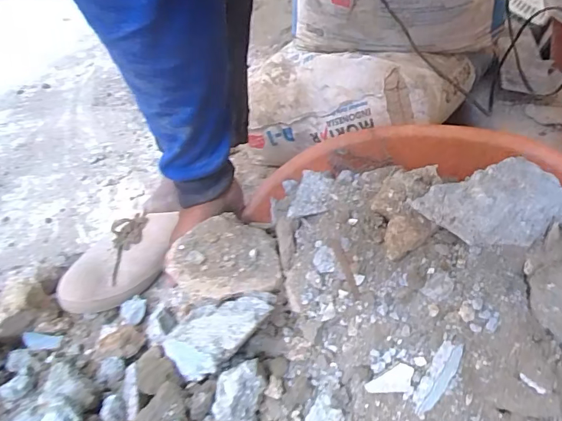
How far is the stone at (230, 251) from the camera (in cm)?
42.2
